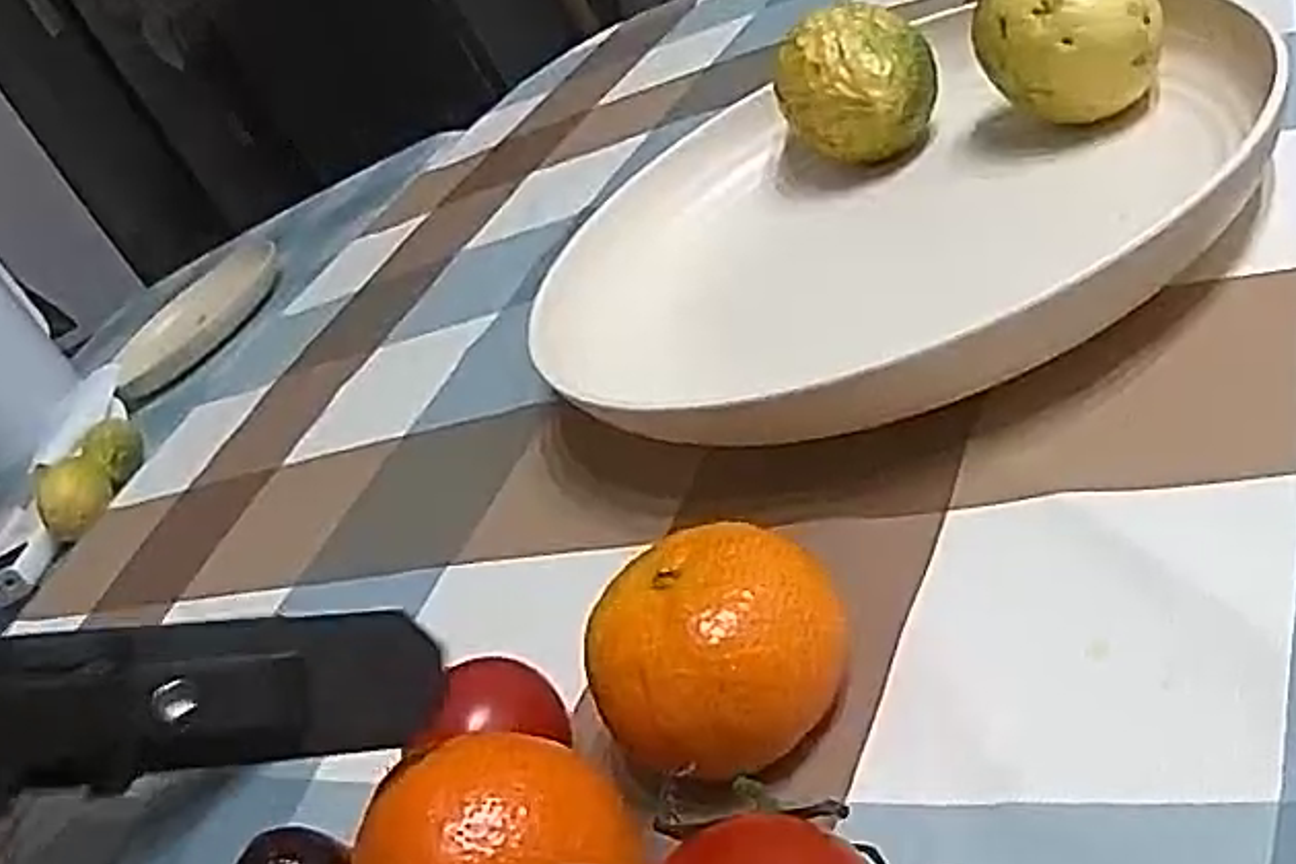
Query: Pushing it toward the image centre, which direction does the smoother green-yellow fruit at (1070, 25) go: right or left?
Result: left
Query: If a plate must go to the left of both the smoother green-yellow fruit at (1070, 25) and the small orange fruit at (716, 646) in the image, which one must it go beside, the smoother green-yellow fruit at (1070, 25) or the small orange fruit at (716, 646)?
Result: the small orange fruit
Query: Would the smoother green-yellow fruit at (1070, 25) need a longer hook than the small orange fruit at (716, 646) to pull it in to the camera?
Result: yes
